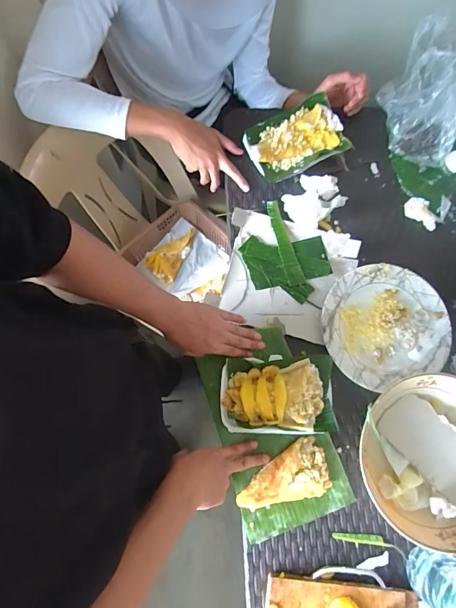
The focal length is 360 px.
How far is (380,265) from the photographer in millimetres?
635

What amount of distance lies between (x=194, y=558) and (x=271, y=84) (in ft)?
4.721

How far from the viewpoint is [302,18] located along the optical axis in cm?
92.1

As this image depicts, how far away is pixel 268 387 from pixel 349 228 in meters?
0.334

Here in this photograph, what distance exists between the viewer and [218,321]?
0.577 metres

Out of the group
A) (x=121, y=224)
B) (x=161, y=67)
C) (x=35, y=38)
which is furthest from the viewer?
(x=121, y=224)

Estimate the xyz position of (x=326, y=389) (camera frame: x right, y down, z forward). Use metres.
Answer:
(0.159, 0.138, 0.579)

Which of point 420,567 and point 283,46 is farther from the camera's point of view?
point 283,46

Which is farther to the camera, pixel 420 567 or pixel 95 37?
pixel 95 37

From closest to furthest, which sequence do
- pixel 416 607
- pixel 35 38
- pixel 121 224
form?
pixel 416 607, pixel 35 38, pixel 121 224

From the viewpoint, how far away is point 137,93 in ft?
2.756

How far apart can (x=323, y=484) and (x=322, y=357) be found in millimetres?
195

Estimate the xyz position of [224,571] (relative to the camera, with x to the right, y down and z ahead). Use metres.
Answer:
(-0.010, 0.875, 1.193)

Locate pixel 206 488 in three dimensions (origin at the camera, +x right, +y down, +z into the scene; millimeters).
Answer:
(-28, 240, 476)

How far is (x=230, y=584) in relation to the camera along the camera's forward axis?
117.5cm

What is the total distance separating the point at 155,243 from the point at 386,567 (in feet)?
2.799

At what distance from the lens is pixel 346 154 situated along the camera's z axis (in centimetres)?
68.7

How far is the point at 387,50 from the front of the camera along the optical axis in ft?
3.256

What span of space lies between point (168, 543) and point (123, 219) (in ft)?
2.406

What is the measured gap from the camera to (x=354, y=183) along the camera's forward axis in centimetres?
68.1

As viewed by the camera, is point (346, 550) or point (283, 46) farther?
point (283, 46)

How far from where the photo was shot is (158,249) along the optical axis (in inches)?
39.24

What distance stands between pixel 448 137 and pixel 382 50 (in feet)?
1.700
